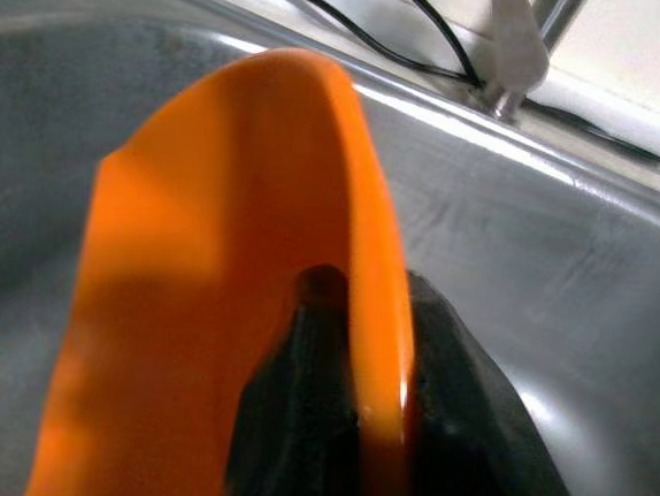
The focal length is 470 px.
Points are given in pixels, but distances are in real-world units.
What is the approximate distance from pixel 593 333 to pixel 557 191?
11.7 cm

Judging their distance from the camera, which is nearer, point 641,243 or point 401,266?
point 401,266

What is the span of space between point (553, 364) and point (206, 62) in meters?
0.337

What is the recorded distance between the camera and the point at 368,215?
70mm

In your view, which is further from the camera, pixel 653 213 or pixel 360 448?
pixel 653 213

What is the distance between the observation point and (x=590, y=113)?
36.5cm

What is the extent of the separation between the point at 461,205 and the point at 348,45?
0.145 metres

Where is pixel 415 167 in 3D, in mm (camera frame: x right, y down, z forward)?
(58, -55, 313)

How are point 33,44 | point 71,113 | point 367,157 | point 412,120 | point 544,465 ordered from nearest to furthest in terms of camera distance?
point 544,465, point 367,157, point 33,44, point 71,113, point 412,120

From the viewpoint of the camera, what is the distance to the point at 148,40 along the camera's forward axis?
0.839 ft

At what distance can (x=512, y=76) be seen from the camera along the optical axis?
27.5 centimetres

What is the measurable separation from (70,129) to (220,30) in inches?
4.16

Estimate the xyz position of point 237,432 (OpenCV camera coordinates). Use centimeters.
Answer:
(-1.2, 2.4, 6.1)

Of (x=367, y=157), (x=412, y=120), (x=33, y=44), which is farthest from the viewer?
(x=412, y=120)

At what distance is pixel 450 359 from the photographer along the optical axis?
2.42 inches

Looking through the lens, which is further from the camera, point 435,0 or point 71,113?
point 435,0

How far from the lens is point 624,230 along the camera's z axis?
0.307 meters

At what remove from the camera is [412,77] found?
34.3 cm

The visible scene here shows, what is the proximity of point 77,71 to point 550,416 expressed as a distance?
400 millimetres

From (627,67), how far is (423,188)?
19.5cm

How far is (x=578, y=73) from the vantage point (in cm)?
36.4

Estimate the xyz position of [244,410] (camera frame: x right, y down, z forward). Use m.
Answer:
(-0.012, 0.022, 0.062)

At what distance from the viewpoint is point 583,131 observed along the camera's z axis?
36.7cm
